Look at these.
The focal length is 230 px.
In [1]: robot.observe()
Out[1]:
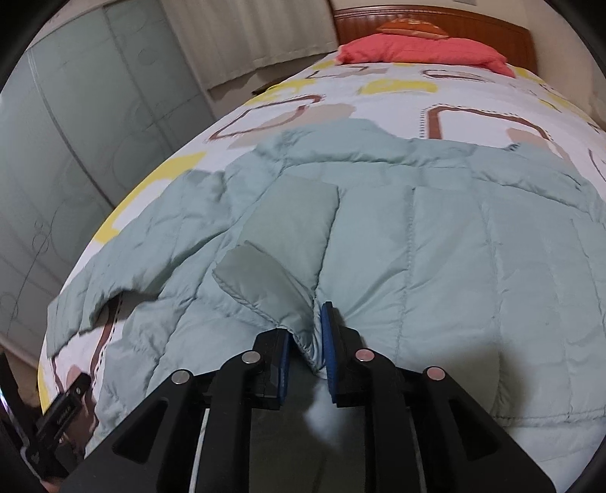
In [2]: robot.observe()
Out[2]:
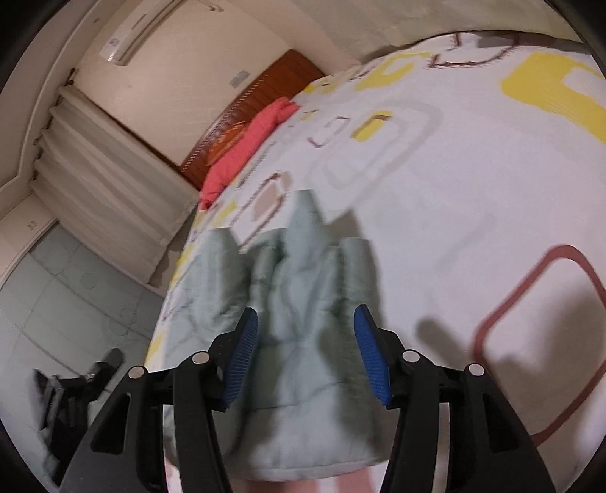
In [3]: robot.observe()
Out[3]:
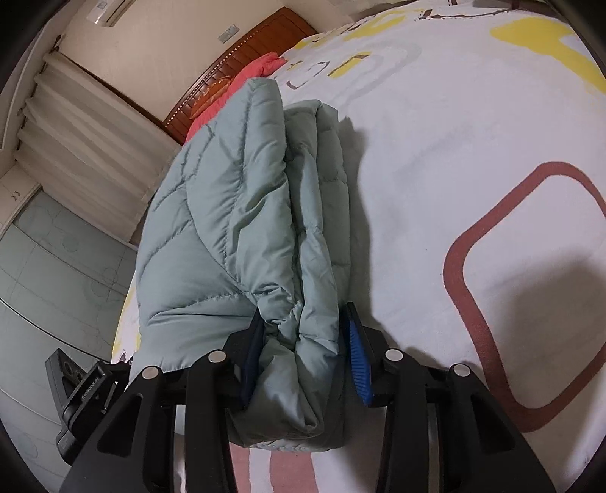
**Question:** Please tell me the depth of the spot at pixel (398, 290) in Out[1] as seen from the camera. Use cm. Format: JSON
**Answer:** {"answer_cm": 11.0}

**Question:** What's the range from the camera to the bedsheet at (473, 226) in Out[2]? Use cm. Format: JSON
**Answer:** {"answer_cm": 14.6}

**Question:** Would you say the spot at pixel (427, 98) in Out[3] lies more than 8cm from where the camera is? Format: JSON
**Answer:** {"answer": true}

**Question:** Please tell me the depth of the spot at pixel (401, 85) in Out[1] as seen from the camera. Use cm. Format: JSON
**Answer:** {"answer_cm": 41.0}

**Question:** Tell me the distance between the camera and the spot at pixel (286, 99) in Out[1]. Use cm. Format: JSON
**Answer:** {"answer_cm": 51.5}

